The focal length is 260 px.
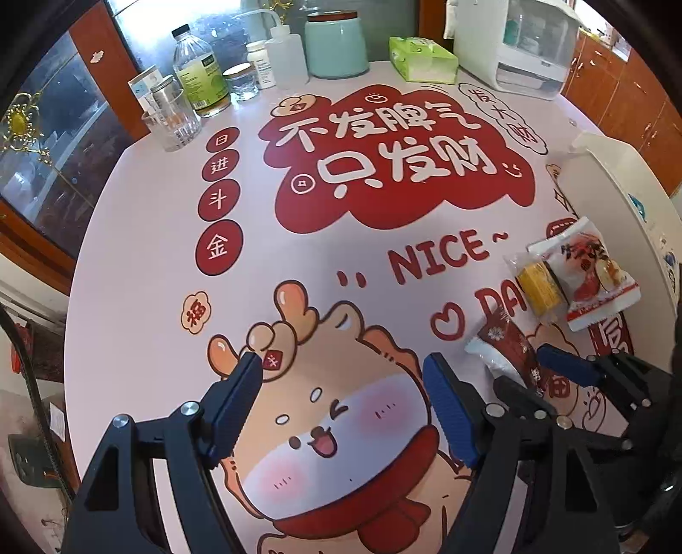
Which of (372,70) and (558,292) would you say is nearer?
(558,292)

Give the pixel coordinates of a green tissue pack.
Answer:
[422,59]

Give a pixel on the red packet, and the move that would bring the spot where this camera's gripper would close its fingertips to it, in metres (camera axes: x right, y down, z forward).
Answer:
(509, 345), offset (0.124, 0.007, 0.028)

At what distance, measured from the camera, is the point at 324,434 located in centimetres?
16.6

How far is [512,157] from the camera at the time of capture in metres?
0.25

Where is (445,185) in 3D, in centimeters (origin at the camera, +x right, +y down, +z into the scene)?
(10.9, -10.7, 23.9)

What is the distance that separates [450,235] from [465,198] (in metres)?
0.05

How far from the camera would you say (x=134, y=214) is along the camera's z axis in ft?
0.91

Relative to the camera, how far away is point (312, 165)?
264 millimetres

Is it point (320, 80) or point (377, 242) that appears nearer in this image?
point (377, 242)

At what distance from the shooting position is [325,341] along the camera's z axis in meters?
0.19

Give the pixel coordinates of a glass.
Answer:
(172,123)

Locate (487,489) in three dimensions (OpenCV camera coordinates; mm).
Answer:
(35, 47, 41)

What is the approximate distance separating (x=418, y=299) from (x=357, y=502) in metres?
0.16

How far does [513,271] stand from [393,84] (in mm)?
365

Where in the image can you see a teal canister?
(336,43)

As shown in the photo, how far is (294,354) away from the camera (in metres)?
0.19

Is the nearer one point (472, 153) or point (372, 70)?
point (472, 153)

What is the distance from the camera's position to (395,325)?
0.19m

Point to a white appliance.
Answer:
(515,43)

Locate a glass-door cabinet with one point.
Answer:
(50, 141)

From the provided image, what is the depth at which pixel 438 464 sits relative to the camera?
0.15 metres

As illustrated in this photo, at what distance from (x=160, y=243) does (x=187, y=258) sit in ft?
0.19
